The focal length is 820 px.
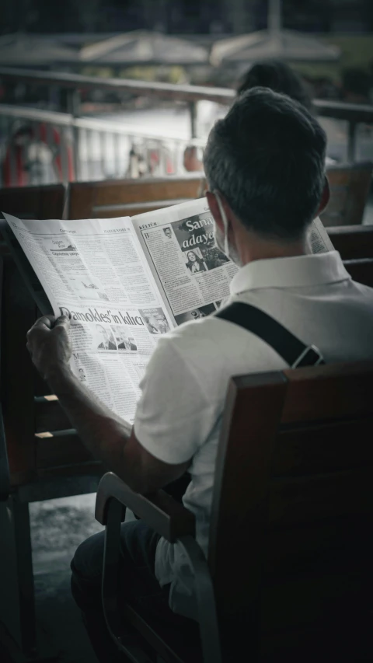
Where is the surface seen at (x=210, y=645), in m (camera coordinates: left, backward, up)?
(-0.03, -1.09, -0.42)

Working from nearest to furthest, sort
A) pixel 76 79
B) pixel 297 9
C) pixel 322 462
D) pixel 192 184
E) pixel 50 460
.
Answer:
pixel 322 462 < pixel 50 460 < pixel 192 184 < pixel 76 79 < pixel 297 9

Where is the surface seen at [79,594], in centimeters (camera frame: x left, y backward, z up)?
(19, -149, -48)

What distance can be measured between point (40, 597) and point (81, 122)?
3782 millimetres

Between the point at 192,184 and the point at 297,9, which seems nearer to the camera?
the point at 192,184

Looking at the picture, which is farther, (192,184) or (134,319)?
(192,184)

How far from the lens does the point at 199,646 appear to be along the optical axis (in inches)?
50.6

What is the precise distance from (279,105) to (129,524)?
812 mm

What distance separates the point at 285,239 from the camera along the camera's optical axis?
1.24 meters

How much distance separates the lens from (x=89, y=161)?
5500mm

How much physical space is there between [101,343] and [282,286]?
16.9 inches

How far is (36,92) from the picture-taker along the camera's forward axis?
19.2m

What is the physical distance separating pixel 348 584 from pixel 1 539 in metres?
1.09

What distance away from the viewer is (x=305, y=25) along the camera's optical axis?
28.2 m

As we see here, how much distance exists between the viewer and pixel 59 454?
74.2 inches

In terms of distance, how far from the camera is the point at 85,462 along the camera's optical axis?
6.27 ft

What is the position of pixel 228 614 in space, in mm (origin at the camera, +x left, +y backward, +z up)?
(-57, -1124, -386)

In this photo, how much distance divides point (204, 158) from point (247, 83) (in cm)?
161

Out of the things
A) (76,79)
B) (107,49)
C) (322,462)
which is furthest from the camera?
(107,49)

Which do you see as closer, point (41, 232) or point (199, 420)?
point (199, 420)

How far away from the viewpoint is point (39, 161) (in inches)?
243

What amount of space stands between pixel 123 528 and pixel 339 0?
95.3 feet

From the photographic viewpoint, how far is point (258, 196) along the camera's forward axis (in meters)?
1.20
